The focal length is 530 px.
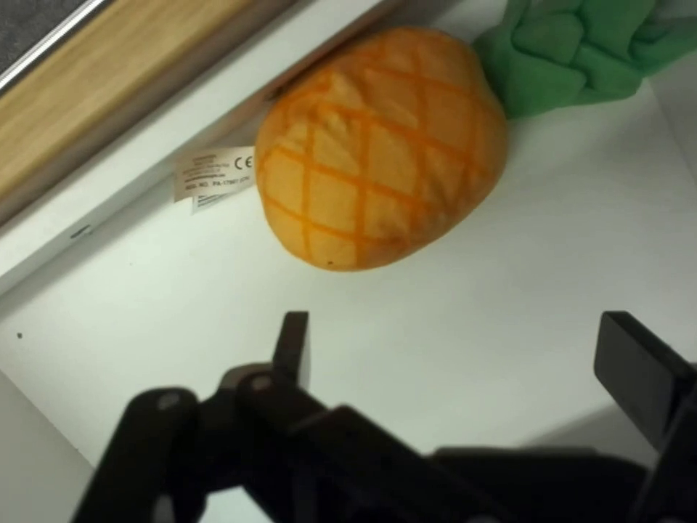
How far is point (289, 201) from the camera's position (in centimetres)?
18.5

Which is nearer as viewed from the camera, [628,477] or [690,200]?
[628,477]

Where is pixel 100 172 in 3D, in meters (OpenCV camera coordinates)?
(-0.075, -0.027, 0.160)

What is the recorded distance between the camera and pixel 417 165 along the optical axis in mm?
178

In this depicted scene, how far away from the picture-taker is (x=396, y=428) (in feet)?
1.016

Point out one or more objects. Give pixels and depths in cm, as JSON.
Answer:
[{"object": "soft pineapple", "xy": [382, 152], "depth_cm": 17.5}]

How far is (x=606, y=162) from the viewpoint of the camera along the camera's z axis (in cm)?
24.8

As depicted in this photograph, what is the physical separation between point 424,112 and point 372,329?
140 millimetres

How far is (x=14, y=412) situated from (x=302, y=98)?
0.841 ft

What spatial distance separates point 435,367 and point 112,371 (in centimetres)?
18.4

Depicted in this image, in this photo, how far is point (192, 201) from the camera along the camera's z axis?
25.6 cm

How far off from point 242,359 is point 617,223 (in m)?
0.208

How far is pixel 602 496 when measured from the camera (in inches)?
3.37

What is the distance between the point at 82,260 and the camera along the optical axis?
28.0 centimetres

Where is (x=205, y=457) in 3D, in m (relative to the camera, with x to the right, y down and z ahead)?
(-0.030, 0.041, 0.112)

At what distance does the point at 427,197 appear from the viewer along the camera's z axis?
0.595ft

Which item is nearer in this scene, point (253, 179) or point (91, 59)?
point (91, 59)

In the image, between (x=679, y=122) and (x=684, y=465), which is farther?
(x=679, y=122)
